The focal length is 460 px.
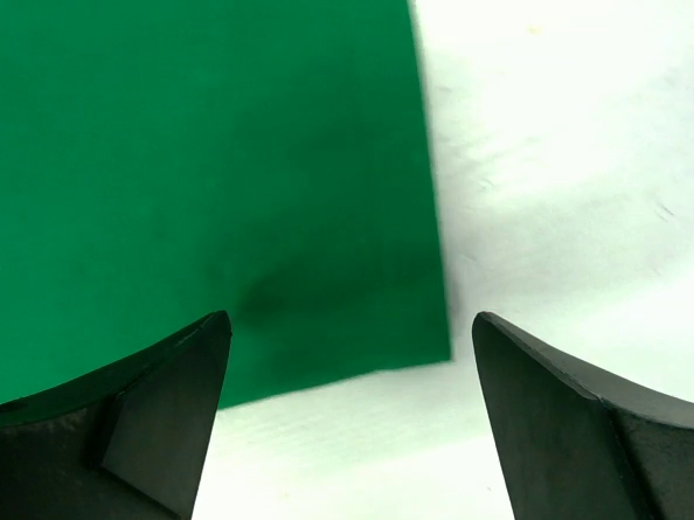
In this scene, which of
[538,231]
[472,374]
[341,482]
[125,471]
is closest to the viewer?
[125,471]

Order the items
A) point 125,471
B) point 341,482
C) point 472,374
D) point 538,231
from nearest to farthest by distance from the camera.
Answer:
point 125,471
point 538,231
point 472,374
point 341,482

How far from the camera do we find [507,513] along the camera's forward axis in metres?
0.20

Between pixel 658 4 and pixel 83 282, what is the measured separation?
0.639ft

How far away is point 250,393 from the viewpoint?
0.573 ft

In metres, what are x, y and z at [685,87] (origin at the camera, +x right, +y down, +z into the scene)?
(0.101, -0.051, 0.134)

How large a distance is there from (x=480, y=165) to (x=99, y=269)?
0.424 feet

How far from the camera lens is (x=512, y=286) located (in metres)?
0.16

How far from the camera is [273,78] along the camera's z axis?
0.13 m

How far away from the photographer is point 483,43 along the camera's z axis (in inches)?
5.11

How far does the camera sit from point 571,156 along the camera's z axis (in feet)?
0.47

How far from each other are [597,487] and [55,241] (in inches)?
6.40

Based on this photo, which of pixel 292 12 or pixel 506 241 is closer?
pixel 292 12

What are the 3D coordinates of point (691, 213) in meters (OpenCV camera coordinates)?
(0.115, -0.016, 0.150)

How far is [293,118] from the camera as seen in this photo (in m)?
0.14

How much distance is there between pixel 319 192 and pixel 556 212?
0.08m

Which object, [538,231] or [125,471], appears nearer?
[125,471]

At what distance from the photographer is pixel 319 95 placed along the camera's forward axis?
0.440 ft

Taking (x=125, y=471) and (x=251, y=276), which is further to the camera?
(x=251, y=276)

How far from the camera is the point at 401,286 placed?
0.518ft

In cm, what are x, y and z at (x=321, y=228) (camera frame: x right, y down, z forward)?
(-0.8, -1.0, 15.0)

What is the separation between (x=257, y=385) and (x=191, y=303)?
40 millimetres
